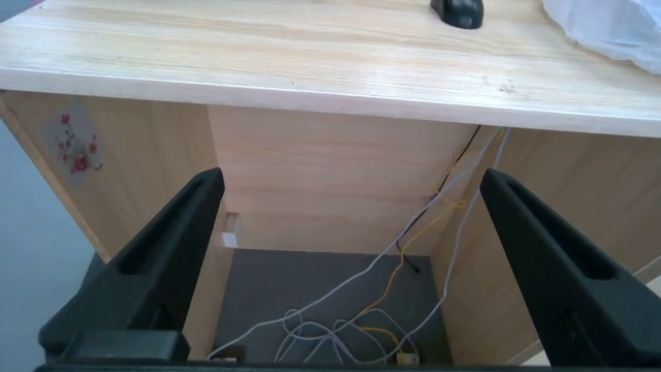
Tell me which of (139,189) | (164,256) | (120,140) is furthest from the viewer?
(139,189)

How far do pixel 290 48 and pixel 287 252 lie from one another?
958mm

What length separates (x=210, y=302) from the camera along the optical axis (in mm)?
963

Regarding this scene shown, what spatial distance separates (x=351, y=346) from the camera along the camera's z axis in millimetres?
1032

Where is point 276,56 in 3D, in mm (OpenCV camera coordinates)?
(-43, -121, 300)

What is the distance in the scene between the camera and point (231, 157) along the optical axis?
0.903m

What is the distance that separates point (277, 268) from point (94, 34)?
949 millimetres

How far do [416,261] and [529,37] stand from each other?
935 millimetres

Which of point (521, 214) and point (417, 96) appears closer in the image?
point (521, 214)

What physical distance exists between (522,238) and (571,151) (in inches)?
25.70

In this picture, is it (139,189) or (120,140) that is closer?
(120,140)

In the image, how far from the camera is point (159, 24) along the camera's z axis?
0.327 m

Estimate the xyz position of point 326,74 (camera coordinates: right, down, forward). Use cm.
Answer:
(0.2, -9.9, 28.6)

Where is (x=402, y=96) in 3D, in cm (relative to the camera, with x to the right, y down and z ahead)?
(6.3, -7.7, 27.4)

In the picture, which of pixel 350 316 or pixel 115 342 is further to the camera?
pixel 350 316

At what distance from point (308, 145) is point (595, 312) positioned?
824 millimetres

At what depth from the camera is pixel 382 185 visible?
38.85 inches

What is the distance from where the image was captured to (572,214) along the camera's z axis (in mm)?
613

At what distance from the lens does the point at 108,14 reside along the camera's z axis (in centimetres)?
33.4

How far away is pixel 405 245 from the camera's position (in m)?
1.183

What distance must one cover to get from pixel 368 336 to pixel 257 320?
0.348 metres

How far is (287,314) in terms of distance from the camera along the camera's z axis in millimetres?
1076

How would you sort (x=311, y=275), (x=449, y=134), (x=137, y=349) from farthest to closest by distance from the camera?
(x=311, y=275)
(x=449, y=134)
(x=137, y=349)
